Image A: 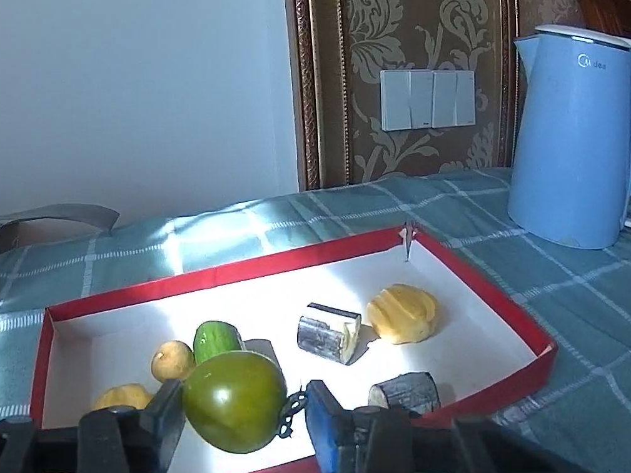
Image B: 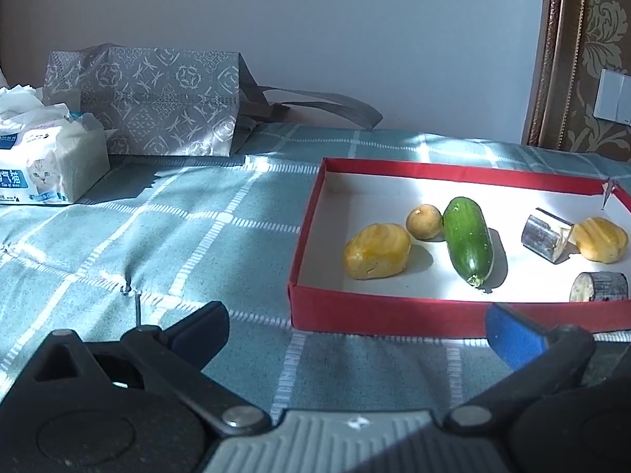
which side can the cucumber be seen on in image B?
right
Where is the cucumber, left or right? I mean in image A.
left
